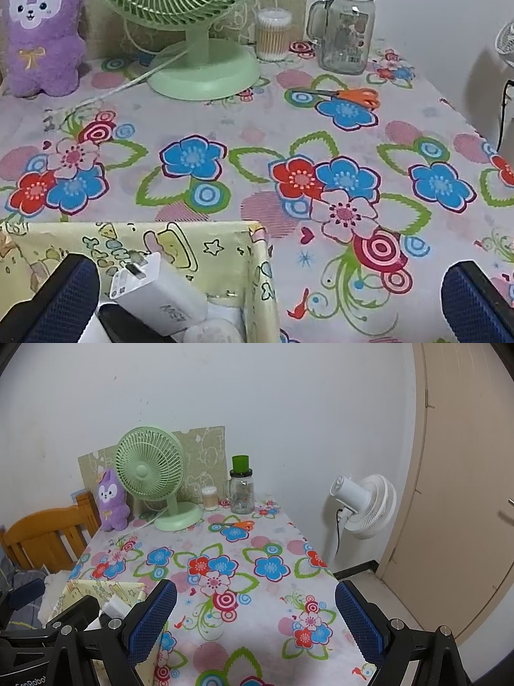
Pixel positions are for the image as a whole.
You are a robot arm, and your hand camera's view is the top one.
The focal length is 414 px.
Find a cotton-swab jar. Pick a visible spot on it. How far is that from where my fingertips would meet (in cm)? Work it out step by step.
Where the fingertips would meet: at (266, 247), depth ≈ 13.1 cm
Cotton-swab jar: at (274, 34), depth ≈ 65.4 cm
Forward = object depth - fingertip depth = 65.4 - 13.1 = 52.3 cm
Right of the fingertips ≈ 1.1 cm
Down from the fingertips ≈ -20.4 cm
Distance = √(forward² + right² + down²) = √(52.3² + 1.1² + (-20.4)²) = 56.1 cm
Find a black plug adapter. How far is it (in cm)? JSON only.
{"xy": [136, 336], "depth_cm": 25.1}
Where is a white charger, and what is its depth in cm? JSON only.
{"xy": [166, 293], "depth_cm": 25.9}
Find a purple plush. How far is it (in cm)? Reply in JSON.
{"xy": [43, 26], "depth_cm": 52.0}
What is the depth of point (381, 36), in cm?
79.4
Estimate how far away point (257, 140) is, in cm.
50.6
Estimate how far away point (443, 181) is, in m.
0.453
